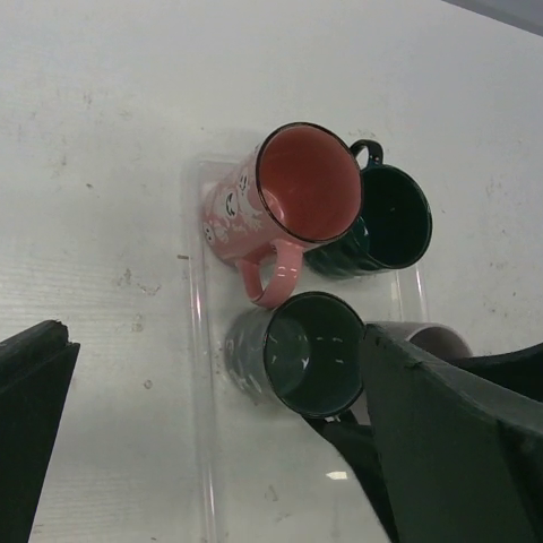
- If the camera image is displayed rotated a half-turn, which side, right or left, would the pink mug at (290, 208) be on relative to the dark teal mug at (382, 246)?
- right
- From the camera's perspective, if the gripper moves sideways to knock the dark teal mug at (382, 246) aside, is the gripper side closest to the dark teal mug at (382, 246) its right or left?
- right
